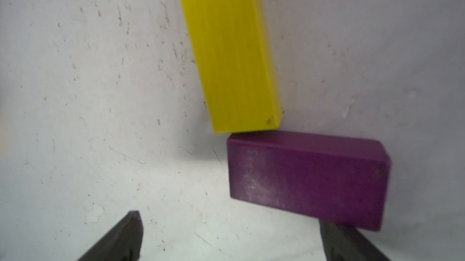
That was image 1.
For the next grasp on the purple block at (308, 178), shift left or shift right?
right
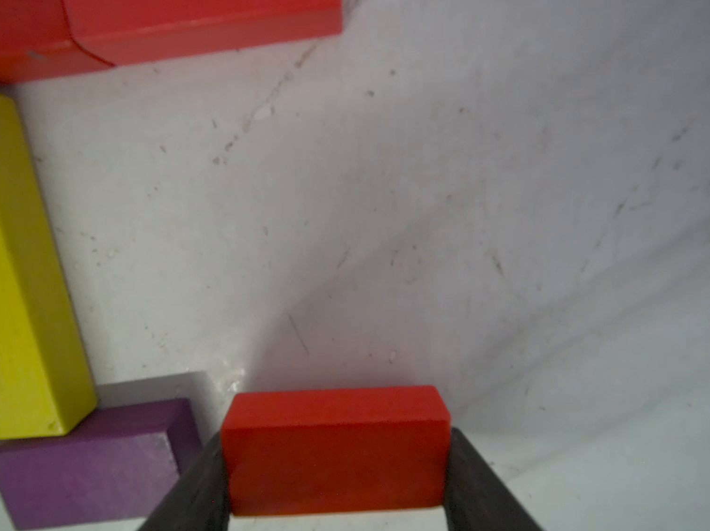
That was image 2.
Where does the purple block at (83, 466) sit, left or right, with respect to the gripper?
left
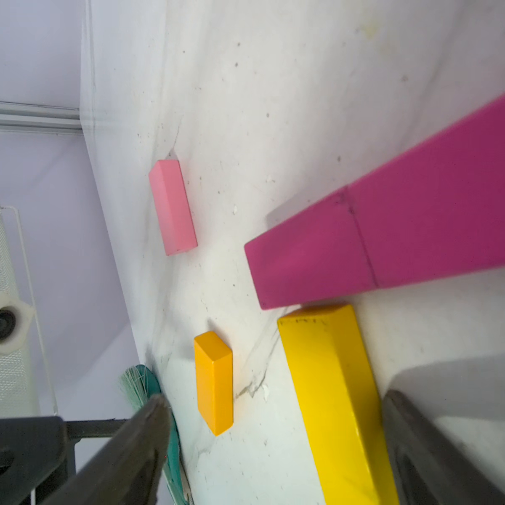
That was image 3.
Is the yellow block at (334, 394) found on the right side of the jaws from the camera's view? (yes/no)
Yes
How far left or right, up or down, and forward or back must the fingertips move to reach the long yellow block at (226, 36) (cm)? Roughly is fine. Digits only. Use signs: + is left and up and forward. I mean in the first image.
0, 7, 2
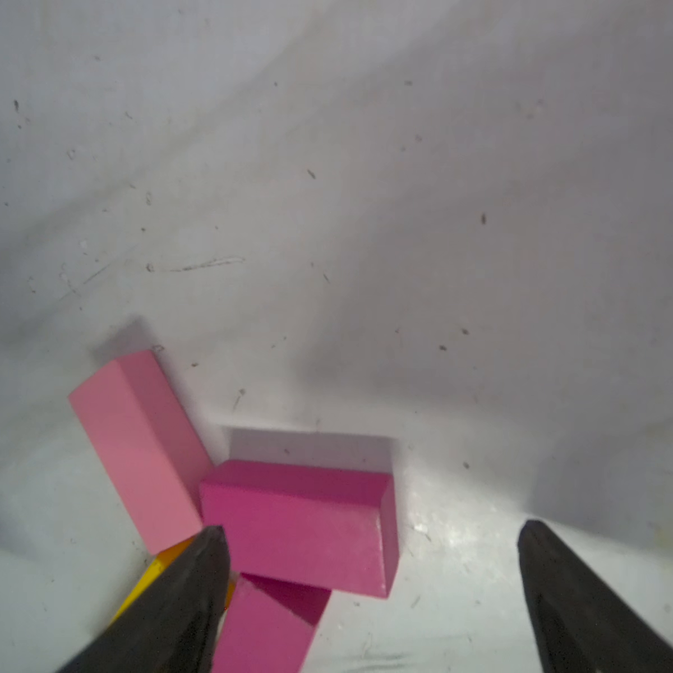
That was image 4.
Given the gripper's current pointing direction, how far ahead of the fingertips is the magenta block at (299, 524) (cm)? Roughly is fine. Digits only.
1
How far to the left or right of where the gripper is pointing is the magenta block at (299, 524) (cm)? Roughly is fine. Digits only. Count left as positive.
2
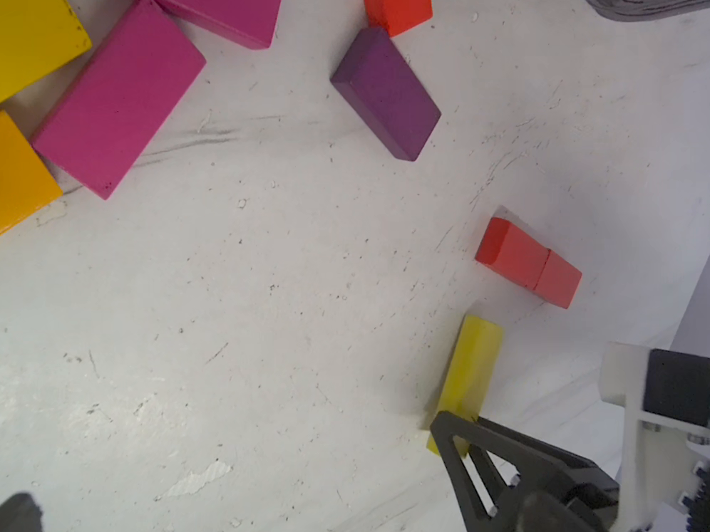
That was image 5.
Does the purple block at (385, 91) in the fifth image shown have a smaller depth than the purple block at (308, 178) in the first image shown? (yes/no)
No
